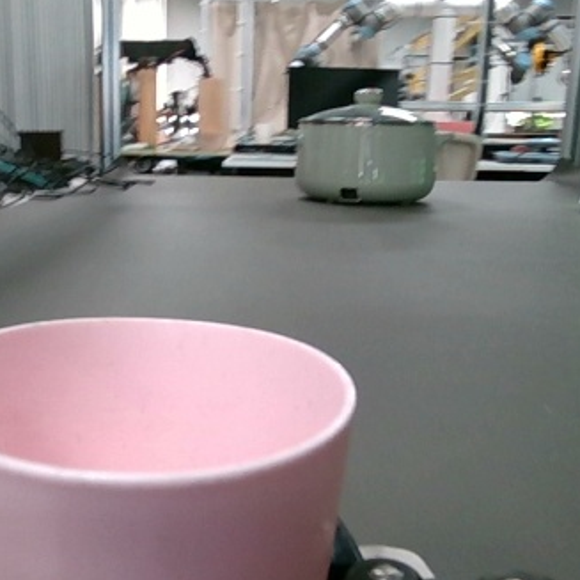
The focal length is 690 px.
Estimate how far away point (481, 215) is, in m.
1.033
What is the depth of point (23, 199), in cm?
123.6
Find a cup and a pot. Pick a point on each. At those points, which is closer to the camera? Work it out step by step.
Cup: at (130, 476), depth ≈ 8.1 cm
Pot: at (366, 151), depth ≈ 112.8 cm
Compare the depths: 8.1 < 112.8
Answer: cup
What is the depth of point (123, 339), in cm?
14.0
